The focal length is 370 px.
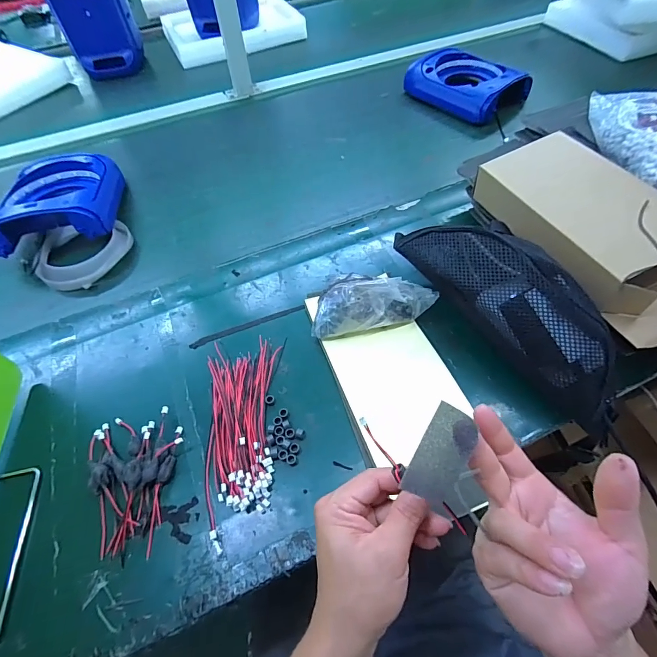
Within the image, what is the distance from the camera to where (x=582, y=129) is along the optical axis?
0.509 meters

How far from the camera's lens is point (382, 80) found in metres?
0.804

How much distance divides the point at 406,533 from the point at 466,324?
25.5cm

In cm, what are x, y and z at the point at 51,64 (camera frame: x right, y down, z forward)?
(-64.5, -61.4, 86.0)

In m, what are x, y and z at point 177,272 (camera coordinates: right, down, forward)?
(-0.223, -0.083, 0.547)

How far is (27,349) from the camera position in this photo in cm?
46.8

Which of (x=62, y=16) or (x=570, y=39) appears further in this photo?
(x=570, y=39)

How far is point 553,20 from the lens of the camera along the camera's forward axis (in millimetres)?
921

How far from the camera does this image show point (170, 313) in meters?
0.500

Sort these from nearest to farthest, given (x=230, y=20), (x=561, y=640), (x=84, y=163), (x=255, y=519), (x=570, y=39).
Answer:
(x=561, y=640) < (x=255, y=519) < (x=84, y=163) < (x=230, y=20) < (x=570, y=39)

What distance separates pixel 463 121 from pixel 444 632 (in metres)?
0.821

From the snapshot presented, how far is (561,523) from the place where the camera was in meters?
0.233

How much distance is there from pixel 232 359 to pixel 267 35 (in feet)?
3.017

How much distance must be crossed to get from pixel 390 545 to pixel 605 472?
0.138 m

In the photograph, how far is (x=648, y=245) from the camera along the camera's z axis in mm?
380

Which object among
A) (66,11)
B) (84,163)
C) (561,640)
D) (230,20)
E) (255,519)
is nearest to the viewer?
(561,640)

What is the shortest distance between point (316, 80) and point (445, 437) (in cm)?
88.2

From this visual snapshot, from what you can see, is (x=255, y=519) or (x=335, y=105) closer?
(x=255, y=519)

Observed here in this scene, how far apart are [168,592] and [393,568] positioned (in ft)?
0.707

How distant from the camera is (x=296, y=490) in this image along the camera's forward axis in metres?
0.361

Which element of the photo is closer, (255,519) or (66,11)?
(255,519)

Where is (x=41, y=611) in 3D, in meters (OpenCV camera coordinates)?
(-0.245, 0.241, 0.314)

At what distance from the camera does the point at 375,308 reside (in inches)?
17.22
